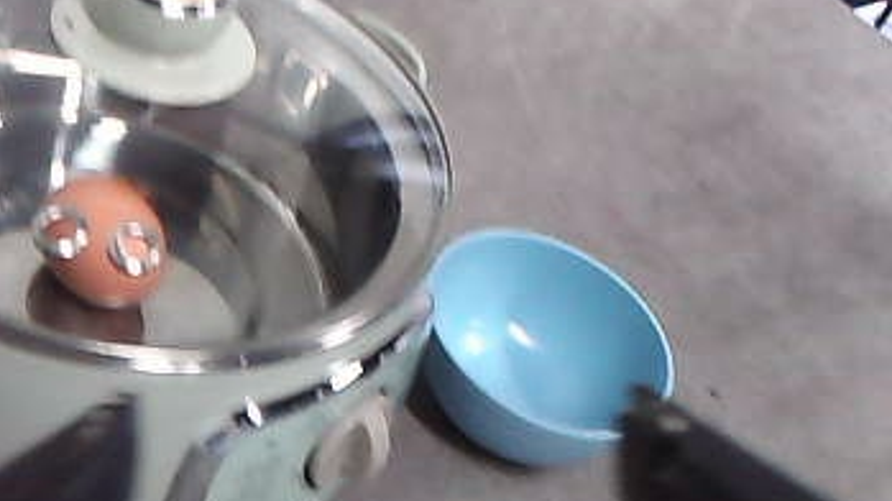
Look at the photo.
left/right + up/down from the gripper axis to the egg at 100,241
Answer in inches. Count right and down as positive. (-4.2, 3.8)
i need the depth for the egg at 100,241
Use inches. 17.1
